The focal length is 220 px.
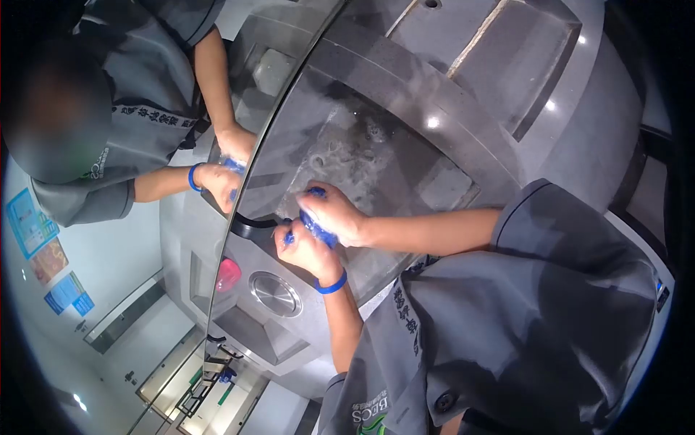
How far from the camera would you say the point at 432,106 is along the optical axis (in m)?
0.363

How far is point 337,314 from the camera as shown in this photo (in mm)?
337

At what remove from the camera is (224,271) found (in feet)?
2.179

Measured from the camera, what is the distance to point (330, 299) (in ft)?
1.110

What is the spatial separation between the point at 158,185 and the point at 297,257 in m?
0.326

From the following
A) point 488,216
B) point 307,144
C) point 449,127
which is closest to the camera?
point 488,216

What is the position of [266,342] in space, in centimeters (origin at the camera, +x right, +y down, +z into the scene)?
(-44.7, 74.2, 109.4)

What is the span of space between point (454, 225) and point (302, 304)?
1.802 feet

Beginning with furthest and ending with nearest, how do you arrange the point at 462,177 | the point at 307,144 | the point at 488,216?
the point at 307,144
the point at 462,177
the point at 488,216

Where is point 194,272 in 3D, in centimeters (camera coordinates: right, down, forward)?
(-67.0, 25.6, 81.6)

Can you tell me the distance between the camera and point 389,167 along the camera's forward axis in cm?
59.9

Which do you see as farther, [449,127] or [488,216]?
[449,127]

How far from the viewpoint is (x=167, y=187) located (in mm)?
337

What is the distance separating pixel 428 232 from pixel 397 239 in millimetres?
44

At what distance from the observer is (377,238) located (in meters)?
0.308

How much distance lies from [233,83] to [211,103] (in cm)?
20.6

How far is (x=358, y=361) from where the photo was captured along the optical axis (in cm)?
26.9

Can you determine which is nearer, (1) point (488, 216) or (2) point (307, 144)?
(1) point (488, 216)

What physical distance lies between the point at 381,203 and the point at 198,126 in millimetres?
568

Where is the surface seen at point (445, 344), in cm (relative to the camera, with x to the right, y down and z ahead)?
(9.6, 12.1, 16.8)

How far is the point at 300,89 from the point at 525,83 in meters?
0.540

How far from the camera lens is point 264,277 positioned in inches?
26.67
